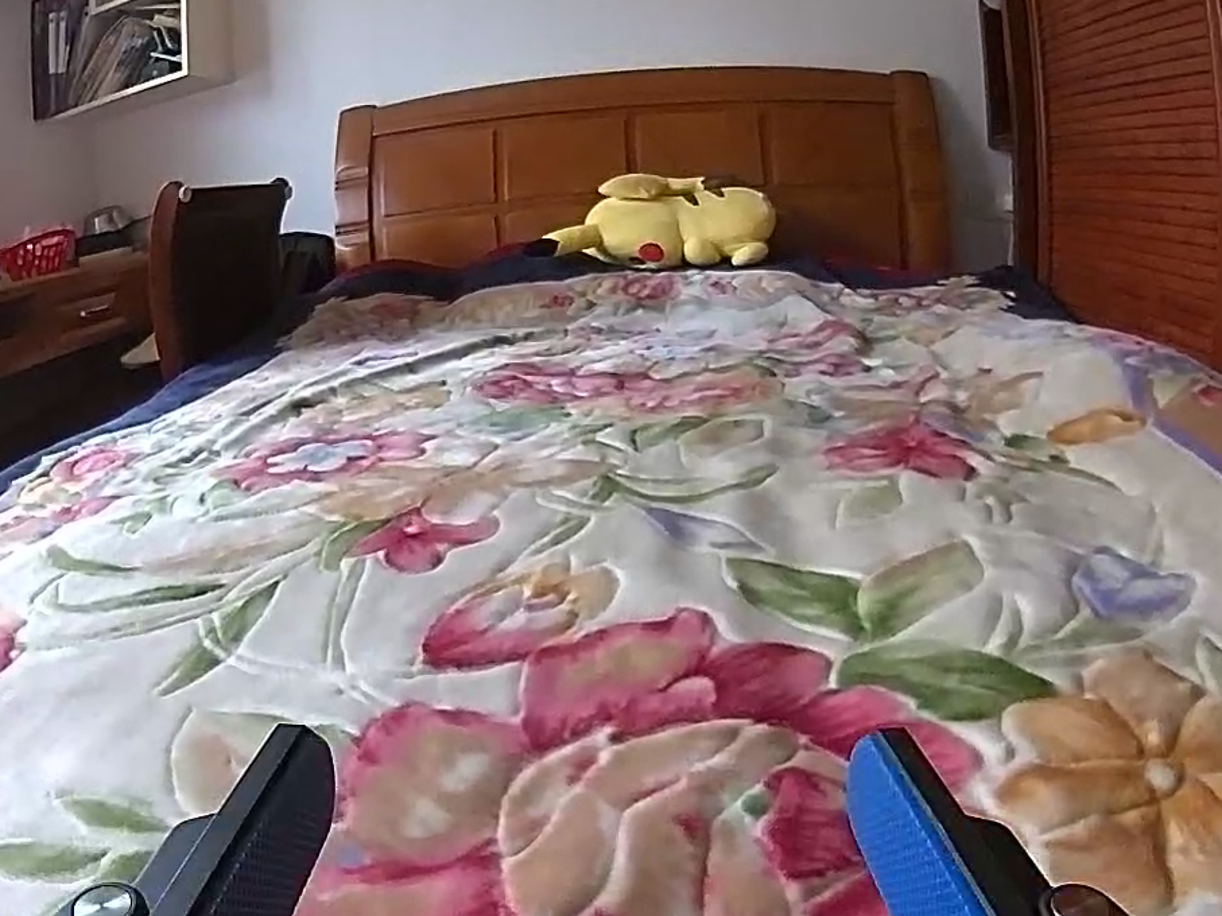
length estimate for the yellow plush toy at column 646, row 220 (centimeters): 40
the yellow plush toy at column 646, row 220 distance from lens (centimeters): 172
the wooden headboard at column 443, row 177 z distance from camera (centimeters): 192
